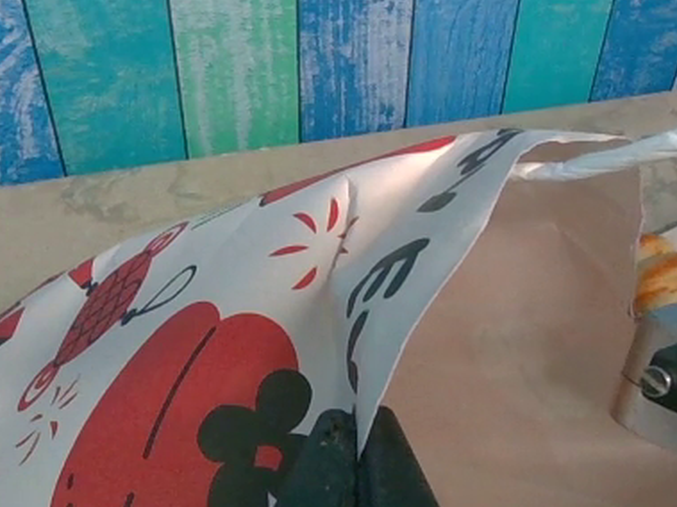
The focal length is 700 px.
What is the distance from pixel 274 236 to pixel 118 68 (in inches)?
15.84

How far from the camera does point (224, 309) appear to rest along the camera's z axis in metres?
0.15

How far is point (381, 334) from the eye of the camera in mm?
107

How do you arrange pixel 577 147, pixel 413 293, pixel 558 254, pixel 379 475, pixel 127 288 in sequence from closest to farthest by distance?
pixel 379 475 → pixel 413 293 → pixel 577 147 → pixel 558 254 → pixel 127 288

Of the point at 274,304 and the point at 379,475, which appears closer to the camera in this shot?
the point at 379,475

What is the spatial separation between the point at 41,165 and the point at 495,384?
0.46 metres

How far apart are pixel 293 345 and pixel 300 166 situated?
0.42m

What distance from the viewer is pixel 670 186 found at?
21.16 inches

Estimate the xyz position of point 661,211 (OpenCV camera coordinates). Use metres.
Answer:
(0.242, -0.031, 0.514)

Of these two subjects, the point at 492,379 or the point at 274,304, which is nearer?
the point at 274,304

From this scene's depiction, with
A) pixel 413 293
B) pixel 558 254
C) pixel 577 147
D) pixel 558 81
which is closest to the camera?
pixel 413 293

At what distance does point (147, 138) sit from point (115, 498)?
44.7cm

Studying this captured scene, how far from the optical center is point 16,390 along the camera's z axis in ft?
0.63

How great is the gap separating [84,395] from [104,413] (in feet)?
0.04

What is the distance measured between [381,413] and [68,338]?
0.431 ft

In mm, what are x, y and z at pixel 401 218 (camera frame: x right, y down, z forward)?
(12, -7, 139)

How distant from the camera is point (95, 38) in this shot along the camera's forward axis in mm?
489

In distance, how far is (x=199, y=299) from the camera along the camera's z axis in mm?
160

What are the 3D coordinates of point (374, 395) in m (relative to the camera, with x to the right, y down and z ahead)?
(0.005, 0.018, 0.093)

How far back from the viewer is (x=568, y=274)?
0.530 ft

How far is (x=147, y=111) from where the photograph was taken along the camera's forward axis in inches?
21.06

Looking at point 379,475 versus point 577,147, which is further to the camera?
point 577,147

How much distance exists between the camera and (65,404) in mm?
168
